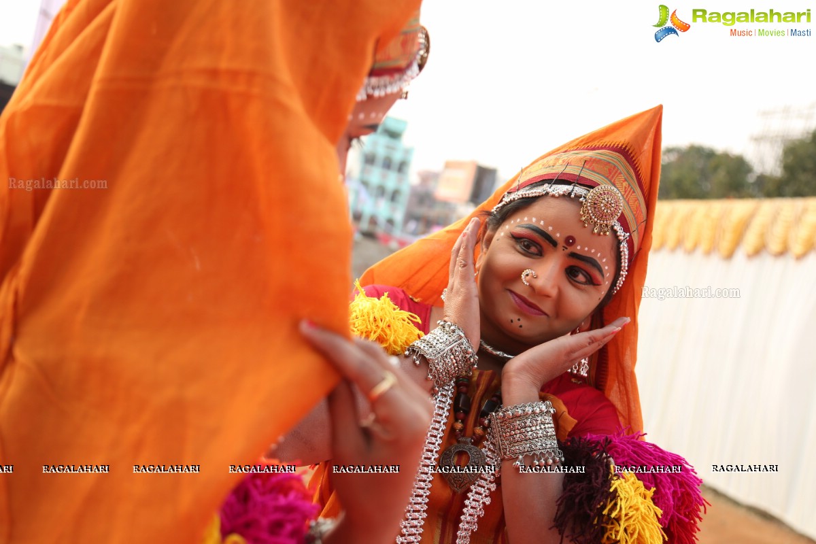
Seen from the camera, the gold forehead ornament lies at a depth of 88.5 centimetres.
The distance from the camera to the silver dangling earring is 96.0 centimetres.
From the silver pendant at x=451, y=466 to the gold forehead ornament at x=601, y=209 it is 30.7 centimetres.
